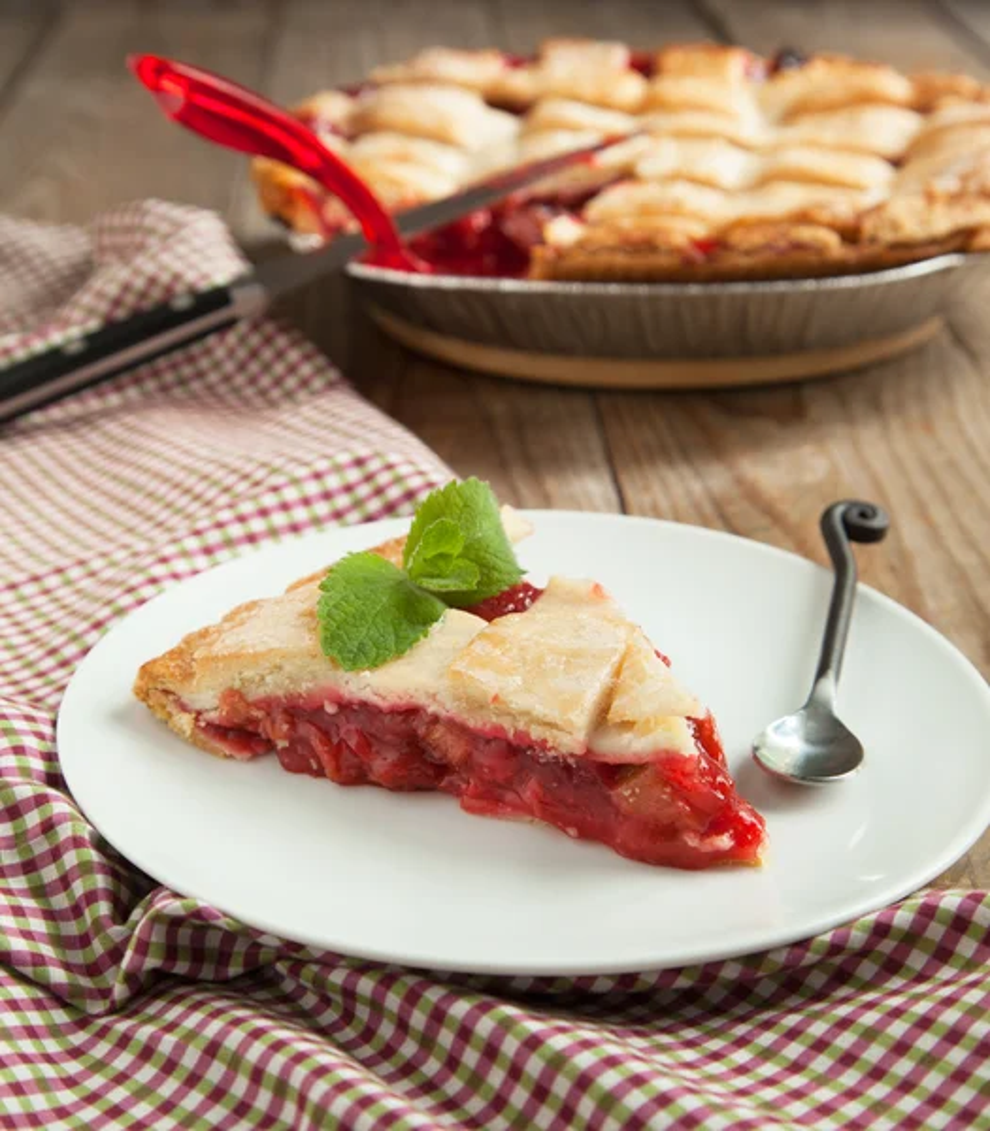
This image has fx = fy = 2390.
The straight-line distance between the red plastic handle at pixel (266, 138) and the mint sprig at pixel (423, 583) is 245 millimeters.
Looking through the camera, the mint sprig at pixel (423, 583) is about 470 millimeters away.
